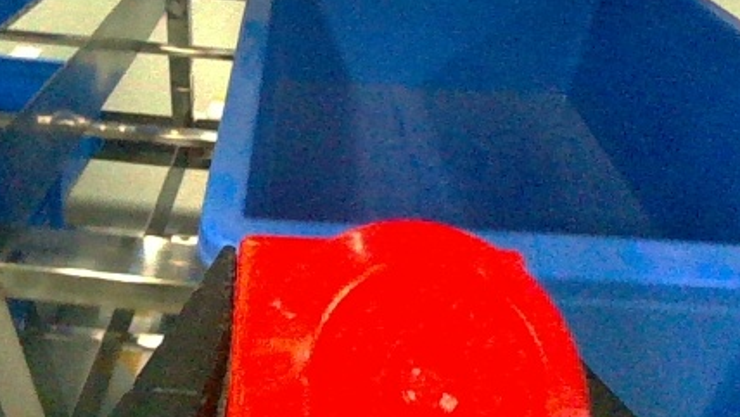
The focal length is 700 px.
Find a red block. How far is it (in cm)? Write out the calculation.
Position in the image: (403, 372)
Edges: (229, 365), (581, 365)
Size in pixels = 581 - 229 = 352 px
Real size ≈ 3.3 cm
Depth = focal length · real size / size in pixels = 700 · 3.3 / 352 = 6.6 cm
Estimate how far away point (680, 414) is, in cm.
31.2
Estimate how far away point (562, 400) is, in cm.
6.4
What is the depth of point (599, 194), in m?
0.600
